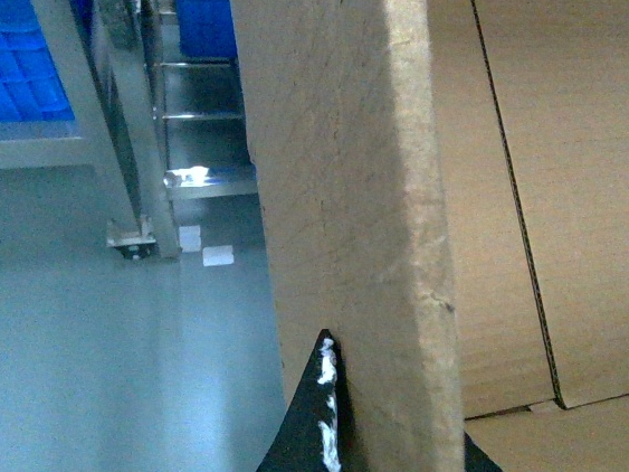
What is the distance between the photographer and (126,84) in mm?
582

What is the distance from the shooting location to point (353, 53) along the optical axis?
0.223 ft

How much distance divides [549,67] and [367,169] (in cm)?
28.8

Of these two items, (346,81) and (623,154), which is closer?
(346,81)

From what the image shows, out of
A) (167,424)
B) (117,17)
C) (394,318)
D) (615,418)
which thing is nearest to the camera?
(394,318)

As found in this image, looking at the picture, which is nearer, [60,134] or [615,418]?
[615,418]

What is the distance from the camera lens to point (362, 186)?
6.9 centimetres

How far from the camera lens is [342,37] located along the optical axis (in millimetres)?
71

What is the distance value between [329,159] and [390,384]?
1.68 inches

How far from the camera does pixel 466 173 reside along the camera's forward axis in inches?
10.65

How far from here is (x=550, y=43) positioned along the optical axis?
0.299 meters

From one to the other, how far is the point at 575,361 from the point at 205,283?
2.418 feet

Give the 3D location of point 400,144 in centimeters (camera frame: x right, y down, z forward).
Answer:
(1.1, -1.1, 5.6)

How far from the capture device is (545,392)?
0.828ft

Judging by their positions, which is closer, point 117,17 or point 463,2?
point 463,2

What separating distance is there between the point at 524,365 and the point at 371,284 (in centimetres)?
22.5

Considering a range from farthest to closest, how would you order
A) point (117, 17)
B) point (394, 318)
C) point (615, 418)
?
point (117, 17), point (615, 418), point (394, 318)

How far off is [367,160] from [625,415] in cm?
25.1

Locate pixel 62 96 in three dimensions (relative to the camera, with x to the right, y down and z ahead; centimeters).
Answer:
(-33.8, -18.7, 60.5)

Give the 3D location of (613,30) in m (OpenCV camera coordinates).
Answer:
(0.203, -0.140, 0.310)

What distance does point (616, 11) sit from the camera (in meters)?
0.314

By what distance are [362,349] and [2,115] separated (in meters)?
0.719

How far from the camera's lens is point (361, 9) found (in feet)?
0.210
